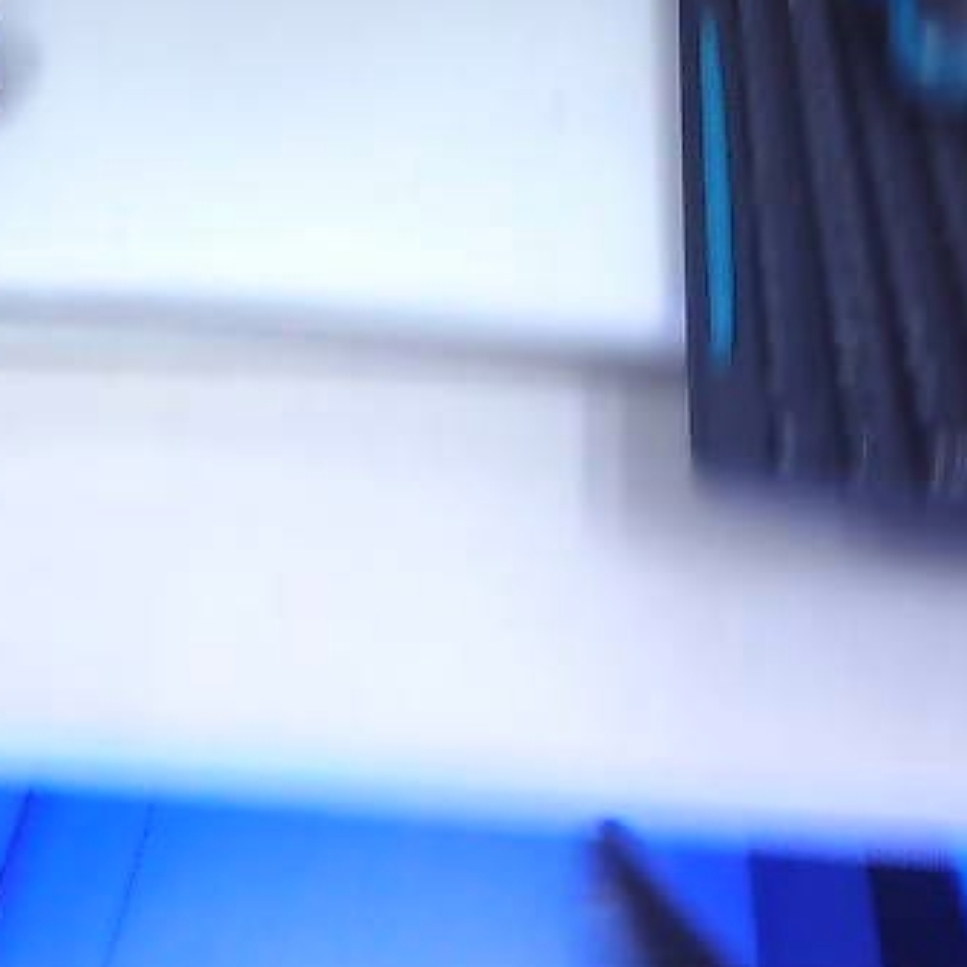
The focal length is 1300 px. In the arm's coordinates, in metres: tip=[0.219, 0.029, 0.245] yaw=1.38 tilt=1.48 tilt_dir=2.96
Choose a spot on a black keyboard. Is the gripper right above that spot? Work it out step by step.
Black keyboard: at (916, 171)
Where the gripper would land: below the image
Offset right in the image ≈ 0.182 m
Offset up in the image ≈ 0.317 m
Image right, in the arm's axes = (cos(yaw), sin(yaw)) = (cos(1.38), sin(1.38)) = (0.190, 0.982)
Image up, in the arm's axes = (-sin(yaw), cos(yaw)) = (-0.982, 0.190)
Move = offset right * image right + offset up * image up = 0.182 * (0.190, 0.982) + 0.317 * (-0.982, 0.190) = (-0.277, 0.239) m
Target = tip + move = (0.219, 0.029) + (-0.277, 0.239) = (-0.058, 0.268) m
Length of the move = sqrt((-0.277)^2 + 0.239^2) = 0.366 m
Lined up (within 0.02 m)? 0.366 >= 0.02, so no
